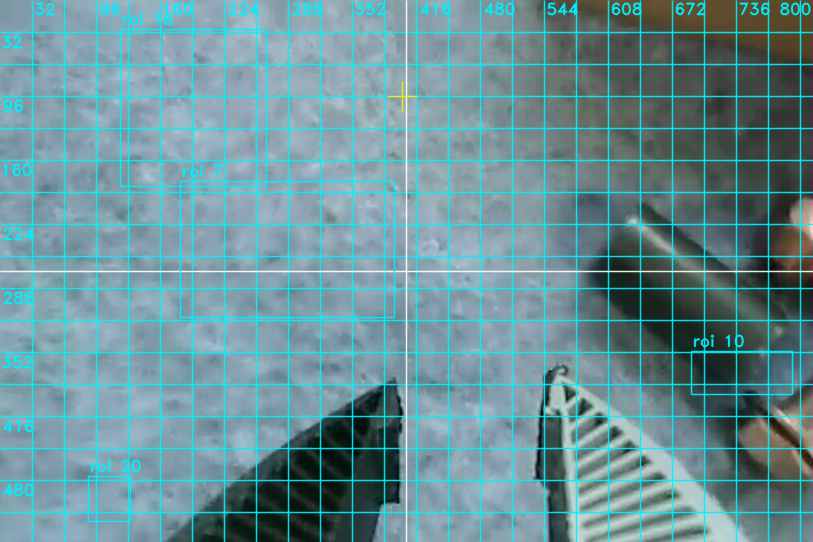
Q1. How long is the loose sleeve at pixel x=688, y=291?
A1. About 3.3 centimetres.

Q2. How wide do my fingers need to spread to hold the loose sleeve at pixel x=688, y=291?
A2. About 1.8 centimetres.

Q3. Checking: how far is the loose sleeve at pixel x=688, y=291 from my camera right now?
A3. About 13.6 centimetres.

